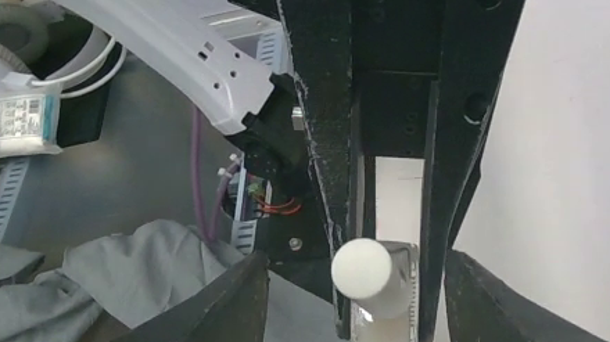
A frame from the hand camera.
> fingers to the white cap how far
0.5 cm.
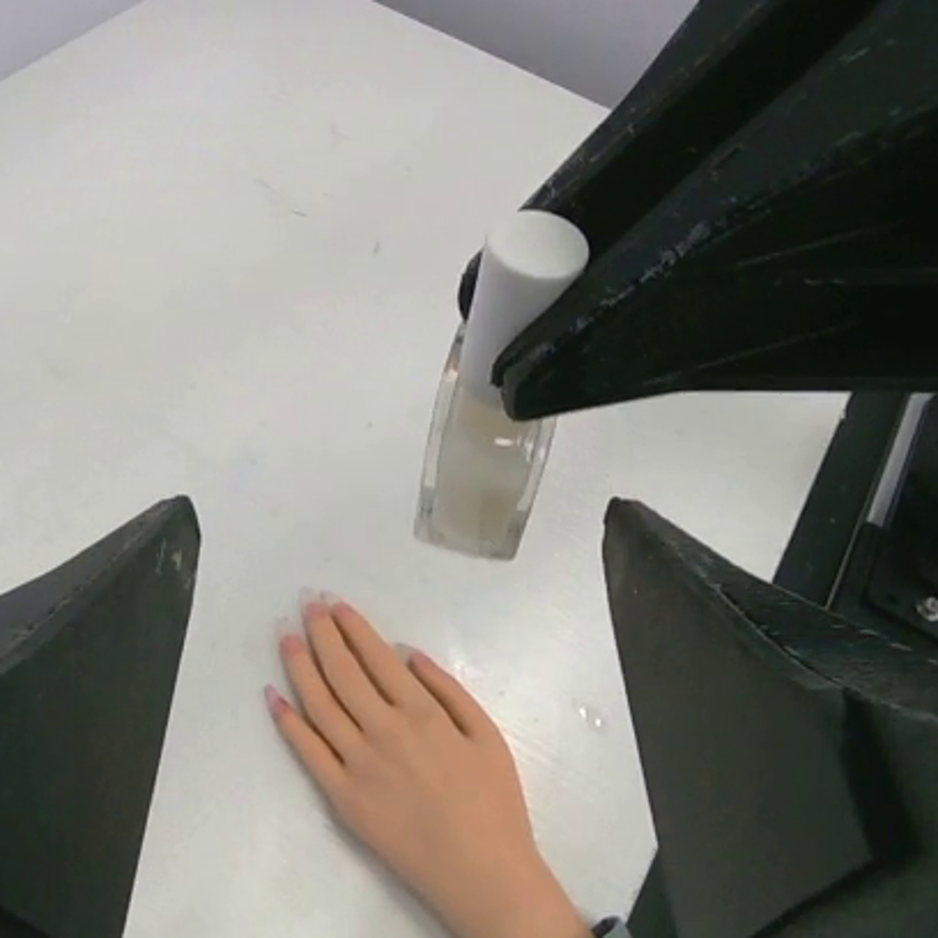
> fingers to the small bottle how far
1.7 cm.
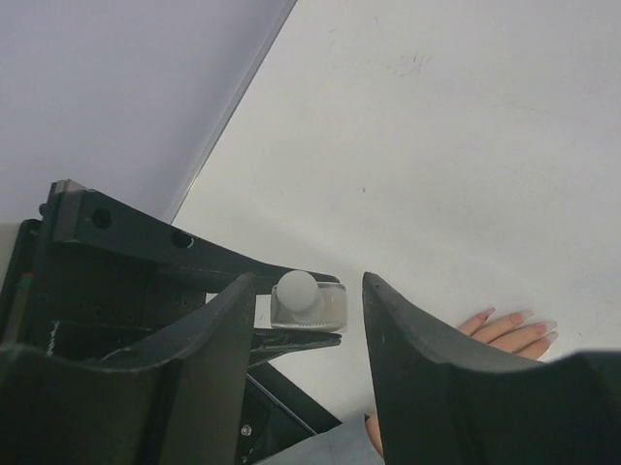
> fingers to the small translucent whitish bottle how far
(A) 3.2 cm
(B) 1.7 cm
B
